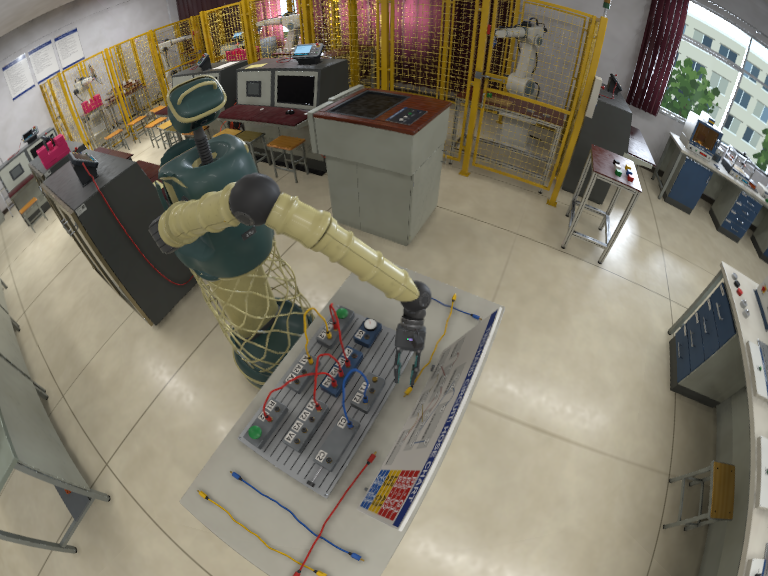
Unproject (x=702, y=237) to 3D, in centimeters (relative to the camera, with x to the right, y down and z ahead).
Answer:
(402.8, -63.9, 289.0)

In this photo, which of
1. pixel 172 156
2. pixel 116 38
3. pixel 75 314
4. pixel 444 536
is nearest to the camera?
pixel 172 156

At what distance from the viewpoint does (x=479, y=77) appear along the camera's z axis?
2.503 m

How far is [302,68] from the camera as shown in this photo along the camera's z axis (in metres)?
2.604

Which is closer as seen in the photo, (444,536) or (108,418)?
(444,536)

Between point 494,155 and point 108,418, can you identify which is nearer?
point 108,418

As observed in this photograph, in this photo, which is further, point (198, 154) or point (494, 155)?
point (494, 155)

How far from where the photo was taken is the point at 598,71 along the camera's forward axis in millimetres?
3348

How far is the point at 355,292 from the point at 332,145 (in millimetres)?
1370

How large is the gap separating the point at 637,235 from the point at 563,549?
9.947 ft

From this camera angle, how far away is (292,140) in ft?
10.025

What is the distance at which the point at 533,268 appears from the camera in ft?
8.163

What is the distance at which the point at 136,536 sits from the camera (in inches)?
46.35

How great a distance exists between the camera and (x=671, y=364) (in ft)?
6.060

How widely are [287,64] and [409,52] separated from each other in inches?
100.95

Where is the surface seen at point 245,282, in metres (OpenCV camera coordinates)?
(-0.683, -0.027, 1.572)

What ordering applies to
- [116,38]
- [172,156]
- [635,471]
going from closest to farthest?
[172,156], [635,471], [116,38]

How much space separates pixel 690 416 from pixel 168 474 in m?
3.443

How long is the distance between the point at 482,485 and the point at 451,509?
207 millimetres

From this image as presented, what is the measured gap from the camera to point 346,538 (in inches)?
29.26

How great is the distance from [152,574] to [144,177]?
2.321 meters

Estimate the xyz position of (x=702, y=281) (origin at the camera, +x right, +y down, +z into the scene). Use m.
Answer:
(3.321, -0.068, 2.412)

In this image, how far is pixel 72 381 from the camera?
1757 mm
